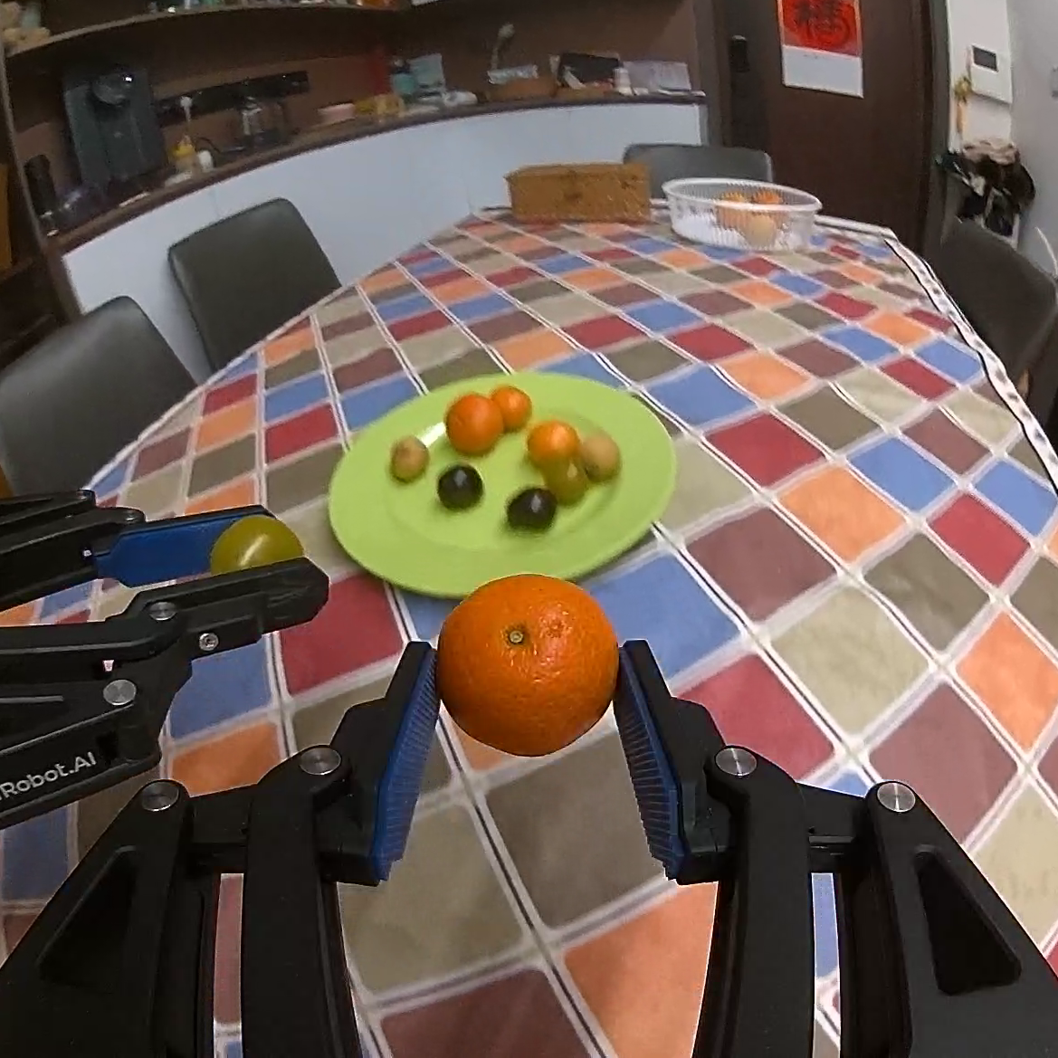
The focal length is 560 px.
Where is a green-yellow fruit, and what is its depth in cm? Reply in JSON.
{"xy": [258, 540], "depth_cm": 14.1}
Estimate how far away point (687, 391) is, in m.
0.43
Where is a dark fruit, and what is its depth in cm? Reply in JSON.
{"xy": [460, 488], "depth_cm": 33.3}
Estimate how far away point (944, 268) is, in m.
0.61
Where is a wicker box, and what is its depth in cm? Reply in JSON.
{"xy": [555, 189], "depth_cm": 89.3}
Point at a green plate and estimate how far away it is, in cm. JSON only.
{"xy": [389, 524], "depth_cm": 33.1}
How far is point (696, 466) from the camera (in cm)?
35.7
